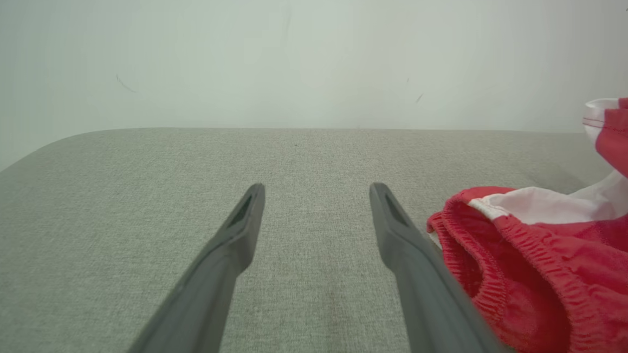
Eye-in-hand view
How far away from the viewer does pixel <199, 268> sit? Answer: 0.07 metres, roughly.
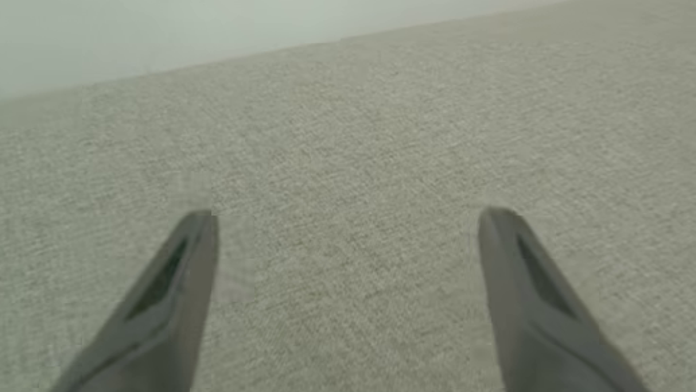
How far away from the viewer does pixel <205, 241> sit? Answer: 0.10 metres, roughly.
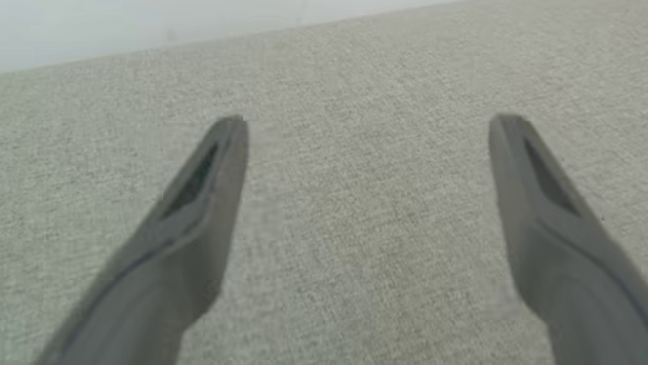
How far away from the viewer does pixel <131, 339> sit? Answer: 0.07 metres, roughly.
